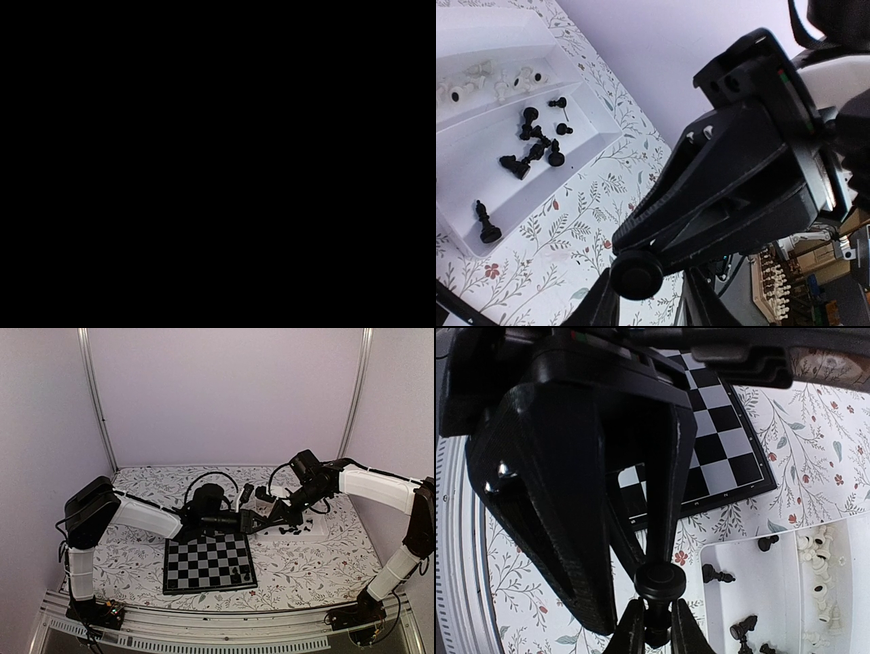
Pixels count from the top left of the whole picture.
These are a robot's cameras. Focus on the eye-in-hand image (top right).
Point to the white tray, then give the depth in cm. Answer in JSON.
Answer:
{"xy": [470, 163], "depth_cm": 16.9}

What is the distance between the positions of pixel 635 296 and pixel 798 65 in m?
0.132

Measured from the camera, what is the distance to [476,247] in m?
0.144

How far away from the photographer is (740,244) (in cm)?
8.3

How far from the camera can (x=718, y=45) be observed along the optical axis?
17.97 inches

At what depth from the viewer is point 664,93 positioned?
53.8cm

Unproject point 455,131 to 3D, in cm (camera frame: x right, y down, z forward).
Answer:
(-17.3, -2.5, 15.3)

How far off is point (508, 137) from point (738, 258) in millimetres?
596

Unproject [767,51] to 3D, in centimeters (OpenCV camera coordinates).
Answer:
(4.8, -4.4, 7.9)

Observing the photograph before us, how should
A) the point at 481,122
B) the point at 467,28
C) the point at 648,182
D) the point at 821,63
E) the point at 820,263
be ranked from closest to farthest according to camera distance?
the point at 821,63 → the point at 481,122 → the point at 467,28 → the point at 648,182 → the point at 820,263

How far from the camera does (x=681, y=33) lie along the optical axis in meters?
0.464

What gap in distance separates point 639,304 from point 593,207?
5.42 inches

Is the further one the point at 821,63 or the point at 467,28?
the point at 467,28

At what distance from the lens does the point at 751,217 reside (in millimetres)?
80

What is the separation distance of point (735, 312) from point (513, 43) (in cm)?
67.1

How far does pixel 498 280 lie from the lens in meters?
0.147

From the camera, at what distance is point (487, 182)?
0.582 feet

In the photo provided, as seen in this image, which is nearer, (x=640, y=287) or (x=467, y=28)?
(x=640, y=287)
